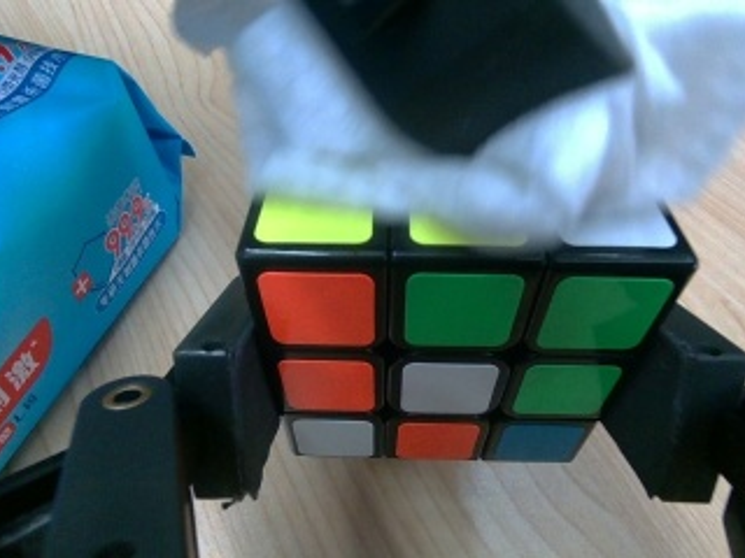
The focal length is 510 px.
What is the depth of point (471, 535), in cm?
13.0
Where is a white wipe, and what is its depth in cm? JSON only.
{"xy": [618, 147], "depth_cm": 5.2}
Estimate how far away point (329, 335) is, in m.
0.064
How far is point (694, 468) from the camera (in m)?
0.069
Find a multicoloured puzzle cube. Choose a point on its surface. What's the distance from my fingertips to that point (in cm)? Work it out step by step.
Where the fingertips would meet: at (423, 308), depth ≈ 11.2 cm
Multicoloured puzzle cube: at (450, 342), depth ≈ 6.5 cm
Forward = object depth - fingertip depth = 6.5 - 11.2 = -4.7 cm
Right of the fingertips ≈ 0.0 cm
Down from the fingertips ≈ 0.2 cm
Distance = sqrt(forward^2 + right^2 + down^2) = sqrt((-4.7)^2 + 0.0^2 + 0.2^2) = 4.7 cm
